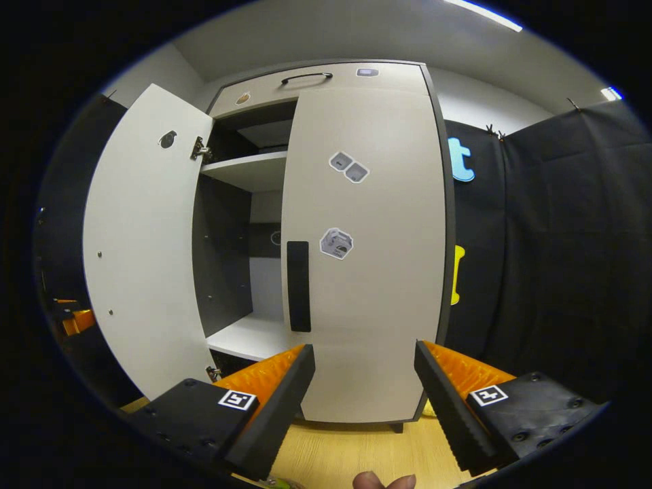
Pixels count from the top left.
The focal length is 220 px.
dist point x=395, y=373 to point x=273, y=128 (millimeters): 692
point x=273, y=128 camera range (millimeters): 510
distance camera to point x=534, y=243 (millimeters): 655
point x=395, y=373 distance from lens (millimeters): 293
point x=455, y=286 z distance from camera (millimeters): 888
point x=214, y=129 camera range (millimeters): 414
